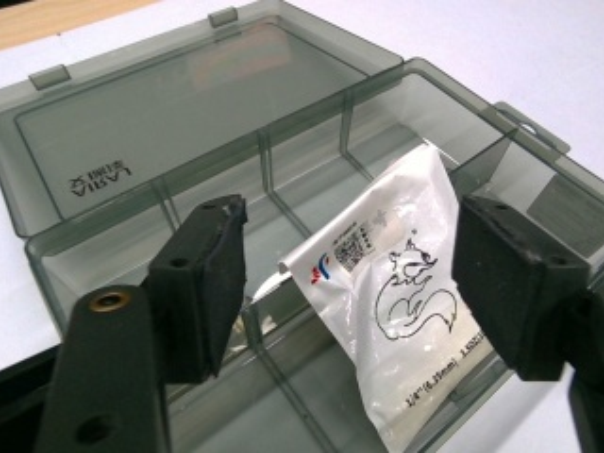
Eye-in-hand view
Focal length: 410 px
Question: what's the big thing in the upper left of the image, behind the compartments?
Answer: It's the open, see-through lid of a plastic storage box.

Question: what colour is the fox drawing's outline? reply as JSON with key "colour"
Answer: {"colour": "black"}

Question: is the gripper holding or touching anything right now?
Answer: It doesn't look like it's gripping anything; the jaws are open on either side of a packet.

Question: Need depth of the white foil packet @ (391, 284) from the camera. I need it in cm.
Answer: Somewhere near 14.4cm.

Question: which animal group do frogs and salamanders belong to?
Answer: Frogs and salamanders are amphibians.

